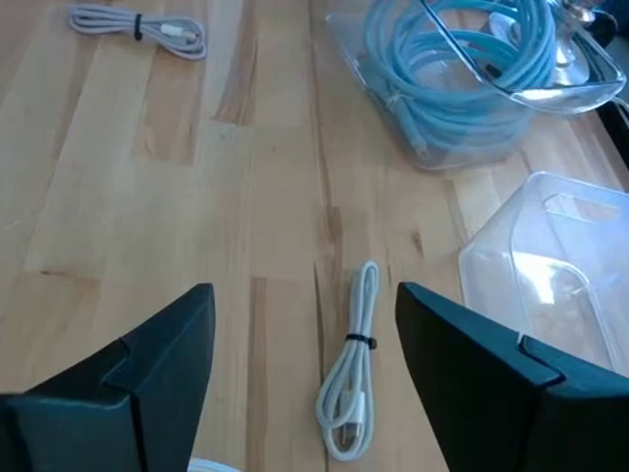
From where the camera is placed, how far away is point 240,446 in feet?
0.72

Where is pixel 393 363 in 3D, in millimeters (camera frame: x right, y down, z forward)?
(49, 81, 274)

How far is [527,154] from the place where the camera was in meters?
0.43

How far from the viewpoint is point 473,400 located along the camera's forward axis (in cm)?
8.1

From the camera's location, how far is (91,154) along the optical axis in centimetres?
27.6

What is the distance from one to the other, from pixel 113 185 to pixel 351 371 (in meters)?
0.19

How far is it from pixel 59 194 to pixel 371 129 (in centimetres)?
25.4

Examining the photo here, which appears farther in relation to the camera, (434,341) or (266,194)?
(266,194)

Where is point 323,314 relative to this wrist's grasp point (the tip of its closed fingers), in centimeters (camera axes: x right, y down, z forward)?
(0.5, 3.2, 16.5)

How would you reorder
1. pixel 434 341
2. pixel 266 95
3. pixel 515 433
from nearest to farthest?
pixel 515 433 < pixel 434 341 < pixel 266 95

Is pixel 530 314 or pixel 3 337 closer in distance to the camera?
pixel 3 337

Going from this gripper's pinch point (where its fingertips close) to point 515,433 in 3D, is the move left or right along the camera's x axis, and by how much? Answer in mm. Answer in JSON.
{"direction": "right", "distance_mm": 31}

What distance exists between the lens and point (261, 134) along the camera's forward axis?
1.097ft

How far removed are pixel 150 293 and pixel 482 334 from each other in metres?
0.21

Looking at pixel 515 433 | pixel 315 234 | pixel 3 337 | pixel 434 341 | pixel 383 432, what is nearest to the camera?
pixel 515 433

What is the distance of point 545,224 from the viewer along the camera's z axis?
390 mm

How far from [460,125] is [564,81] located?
8.8 centimetres

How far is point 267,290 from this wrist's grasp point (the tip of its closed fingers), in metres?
0.16

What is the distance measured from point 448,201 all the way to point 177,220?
8.74 inches

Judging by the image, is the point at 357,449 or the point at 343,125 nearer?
the point at 357,449

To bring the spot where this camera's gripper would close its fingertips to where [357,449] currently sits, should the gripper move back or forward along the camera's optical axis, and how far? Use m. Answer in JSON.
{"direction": "forward", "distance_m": 0.120}

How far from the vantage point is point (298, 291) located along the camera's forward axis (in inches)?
10.90

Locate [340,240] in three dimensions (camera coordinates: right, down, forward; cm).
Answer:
(1.8, 0.3, 30.8)

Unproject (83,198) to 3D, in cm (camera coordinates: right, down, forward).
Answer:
(-14.7, -2.4, 25.8)

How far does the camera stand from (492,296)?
0.33 meters

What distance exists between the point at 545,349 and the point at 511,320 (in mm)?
271

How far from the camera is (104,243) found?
249 mm
